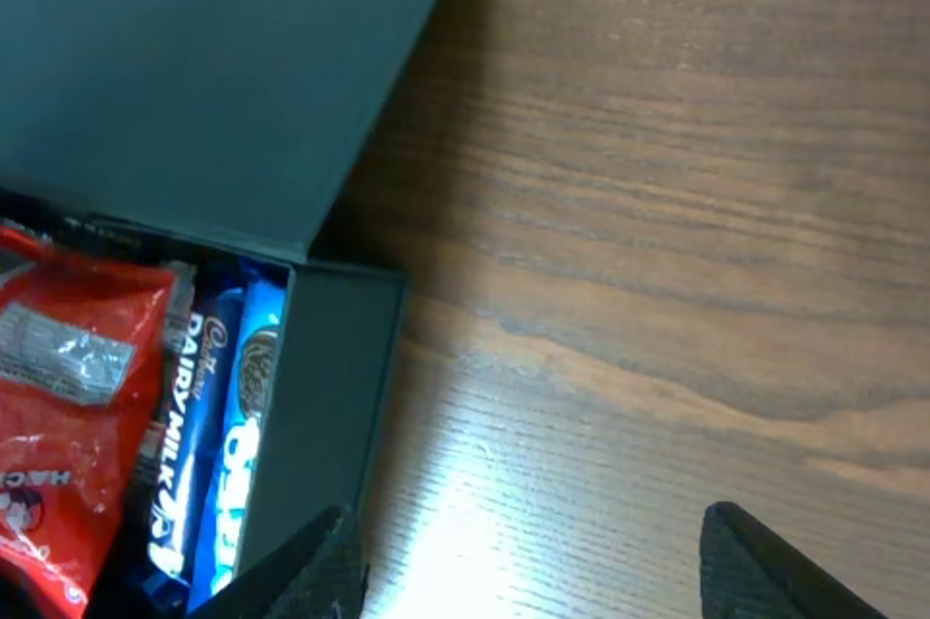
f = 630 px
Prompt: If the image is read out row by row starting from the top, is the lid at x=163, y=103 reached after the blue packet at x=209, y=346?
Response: no

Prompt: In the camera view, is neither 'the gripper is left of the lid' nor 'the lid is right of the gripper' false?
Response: no

